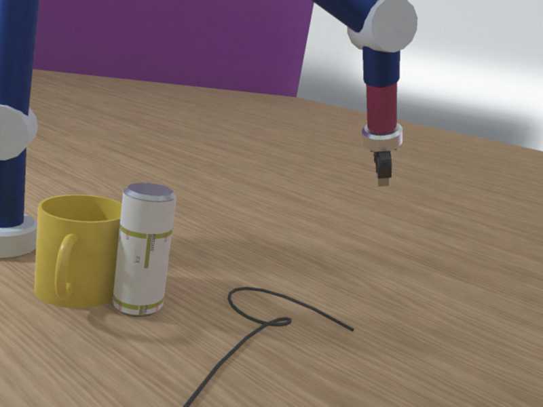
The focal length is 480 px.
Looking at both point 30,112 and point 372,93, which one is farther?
point 372,93

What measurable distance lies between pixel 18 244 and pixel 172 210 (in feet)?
0.74

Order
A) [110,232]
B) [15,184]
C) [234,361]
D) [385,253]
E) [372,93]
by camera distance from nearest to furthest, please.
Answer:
[234,361], [110,232], [15,184], [372,93], [385,253]

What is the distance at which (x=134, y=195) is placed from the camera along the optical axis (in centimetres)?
46.7

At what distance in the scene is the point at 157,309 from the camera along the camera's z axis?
514 millimetres

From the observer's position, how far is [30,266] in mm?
567

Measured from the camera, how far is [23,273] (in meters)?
0.55

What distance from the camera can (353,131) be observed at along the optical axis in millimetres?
2784

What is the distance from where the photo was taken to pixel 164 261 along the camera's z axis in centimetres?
50.0

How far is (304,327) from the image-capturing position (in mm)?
545

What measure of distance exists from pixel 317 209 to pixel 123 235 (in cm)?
60.2

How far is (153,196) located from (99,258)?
0.303ft

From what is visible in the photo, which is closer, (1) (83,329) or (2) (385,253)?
(1) (83,329)

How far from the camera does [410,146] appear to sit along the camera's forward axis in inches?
100.80

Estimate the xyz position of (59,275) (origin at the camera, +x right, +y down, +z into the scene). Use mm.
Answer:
(-198, 67, 448)

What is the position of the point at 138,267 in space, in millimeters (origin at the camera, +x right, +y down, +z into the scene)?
(-134, 65, 484)

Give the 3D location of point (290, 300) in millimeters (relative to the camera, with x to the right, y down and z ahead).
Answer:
(24, 122, 600)

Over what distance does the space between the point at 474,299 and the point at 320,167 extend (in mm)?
862

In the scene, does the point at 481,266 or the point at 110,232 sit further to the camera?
the point at 481,266

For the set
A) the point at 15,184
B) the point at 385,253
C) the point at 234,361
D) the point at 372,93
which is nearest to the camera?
the point at 234,361

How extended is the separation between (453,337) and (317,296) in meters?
0.17

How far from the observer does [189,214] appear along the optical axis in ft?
2.79

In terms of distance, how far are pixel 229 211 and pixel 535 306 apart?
0.53 m
